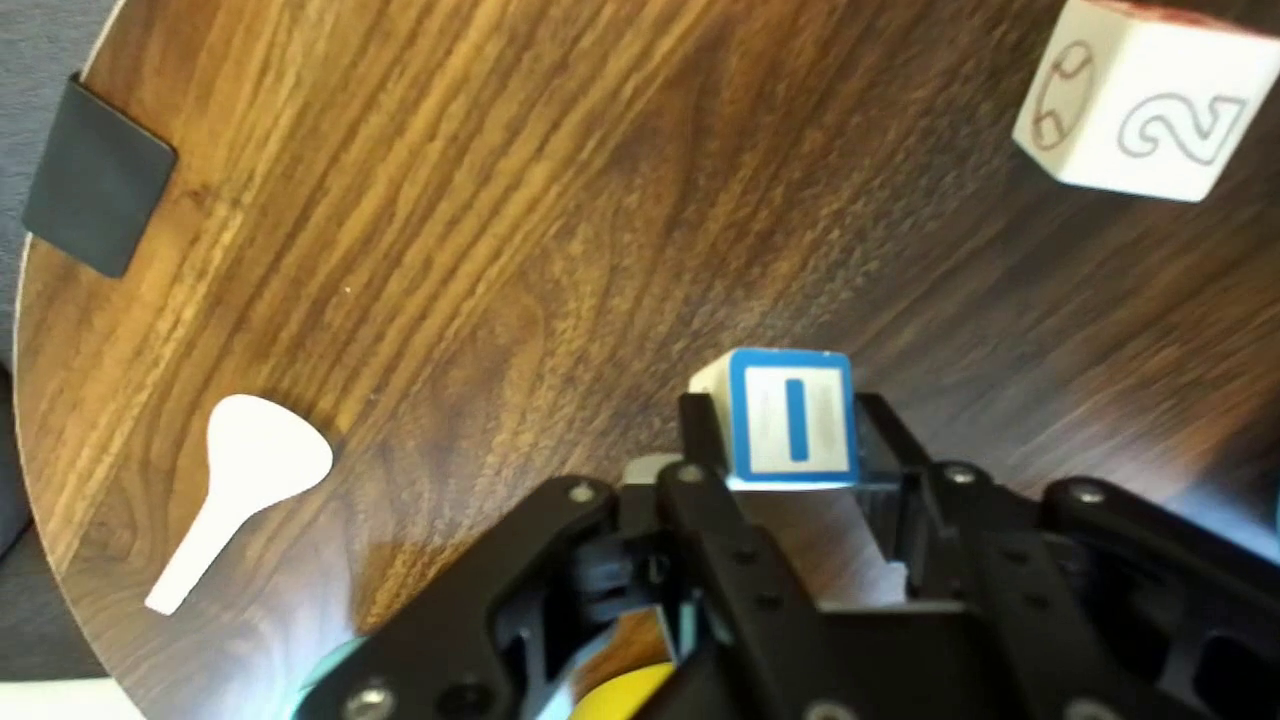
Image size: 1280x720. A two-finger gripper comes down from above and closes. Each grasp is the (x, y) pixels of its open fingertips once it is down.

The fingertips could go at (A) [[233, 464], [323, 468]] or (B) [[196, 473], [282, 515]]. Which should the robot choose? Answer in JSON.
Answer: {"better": "B", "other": "too_narrow"}

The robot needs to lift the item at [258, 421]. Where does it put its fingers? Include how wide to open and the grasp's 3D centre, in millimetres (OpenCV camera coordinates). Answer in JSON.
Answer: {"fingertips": [[184, 474], [297, 519]], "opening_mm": 40, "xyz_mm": [-142, 47, 258]}

